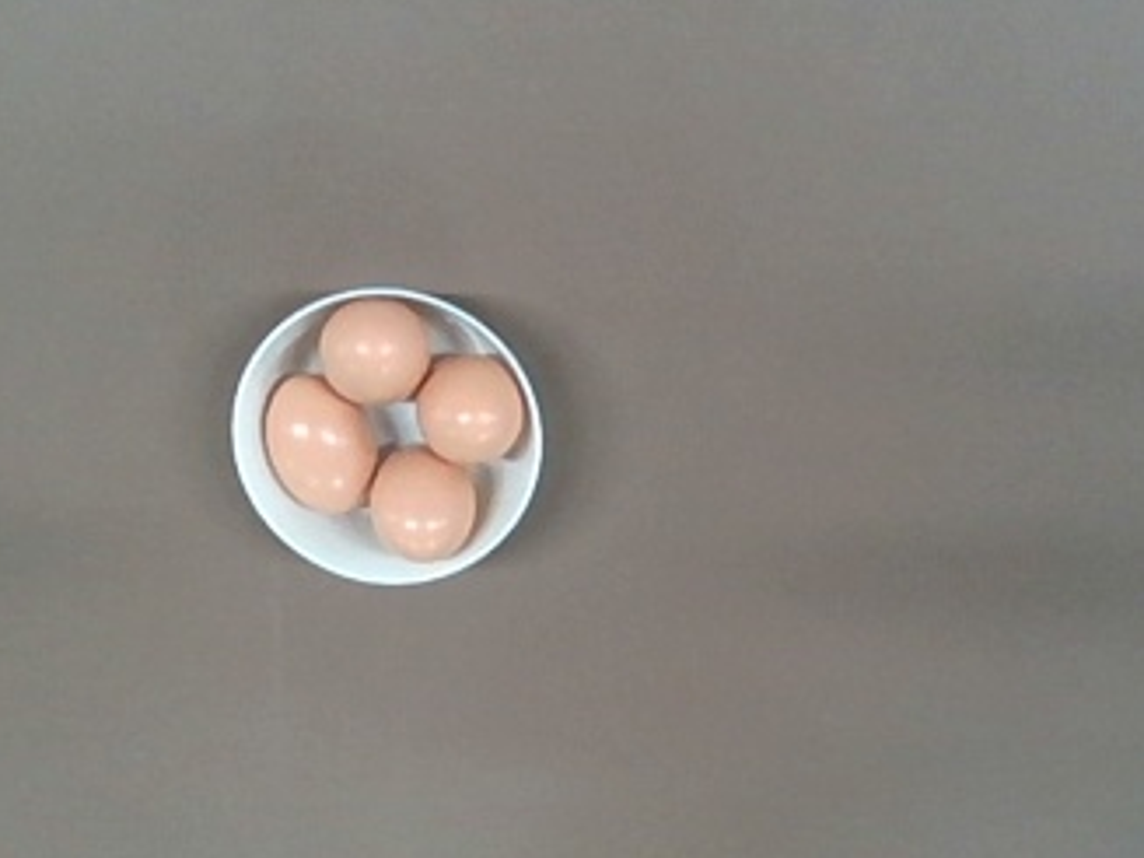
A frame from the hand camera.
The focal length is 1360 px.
> open gripper how much for the orange-brown egg at (421, 495) (millimeters)? Return JSON.
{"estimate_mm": 41}
> What's the straight distance from the orange-brown egg at (421, 495) over to the bowl at (344, 548) (millimeters)? Return JSON.
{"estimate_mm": 45}
